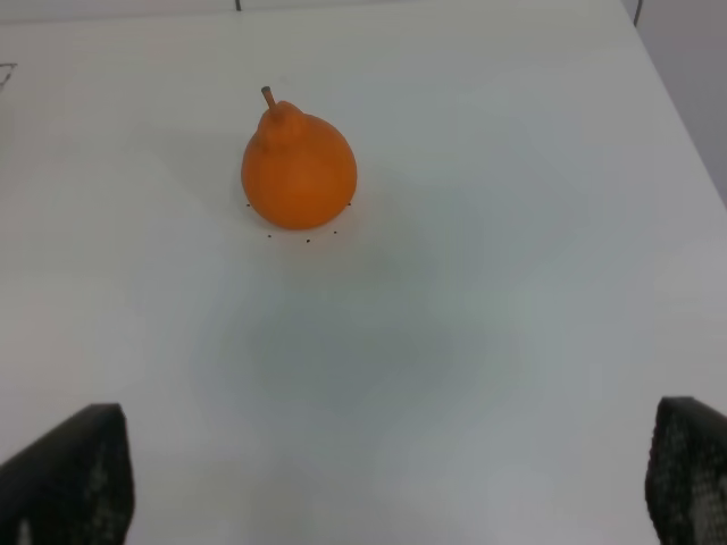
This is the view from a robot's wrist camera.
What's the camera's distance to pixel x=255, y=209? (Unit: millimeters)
477 millimeters

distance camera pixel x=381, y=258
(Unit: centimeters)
45.5 centimeters

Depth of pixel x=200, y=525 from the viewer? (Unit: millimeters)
342 millimeters

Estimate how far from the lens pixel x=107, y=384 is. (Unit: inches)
15.6 inches

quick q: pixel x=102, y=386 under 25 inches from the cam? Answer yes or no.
Yes

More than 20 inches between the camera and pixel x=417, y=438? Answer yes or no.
No

